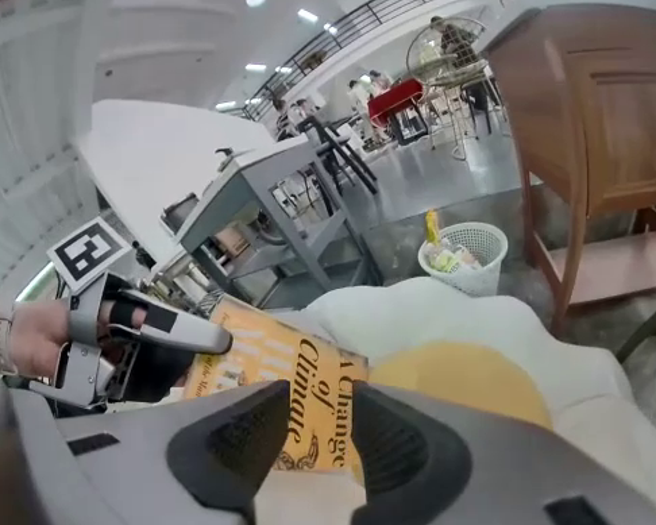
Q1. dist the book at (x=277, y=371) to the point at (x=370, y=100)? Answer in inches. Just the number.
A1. 127.1

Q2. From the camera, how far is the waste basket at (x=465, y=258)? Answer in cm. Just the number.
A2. 60.1

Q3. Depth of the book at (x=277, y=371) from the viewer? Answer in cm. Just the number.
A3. 19.1

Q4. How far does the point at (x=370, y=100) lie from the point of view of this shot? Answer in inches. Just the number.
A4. 93.2

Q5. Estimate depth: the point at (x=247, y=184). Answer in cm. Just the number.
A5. 52.3

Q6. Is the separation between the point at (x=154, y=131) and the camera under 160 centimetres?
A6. nope

